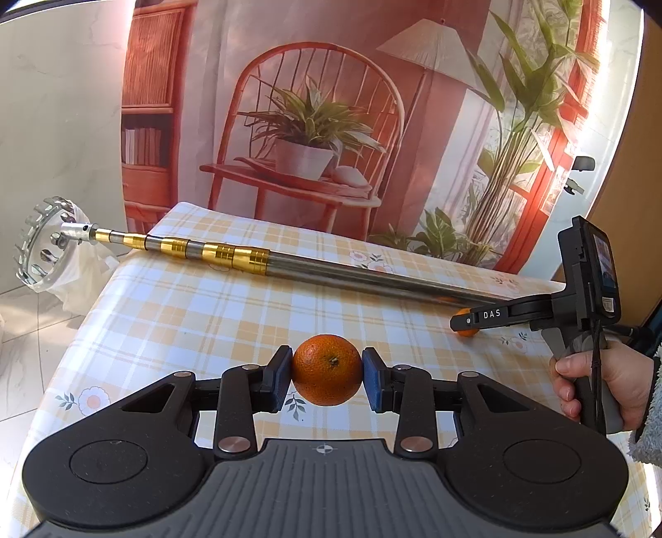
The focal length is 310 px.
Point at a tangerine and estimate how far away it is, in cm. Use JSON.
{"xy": [327, 366], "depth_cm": 12.7}
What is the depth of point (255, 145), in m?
0.678
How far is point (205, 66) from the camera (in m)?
0.551
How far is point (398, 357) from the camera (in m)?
0.306
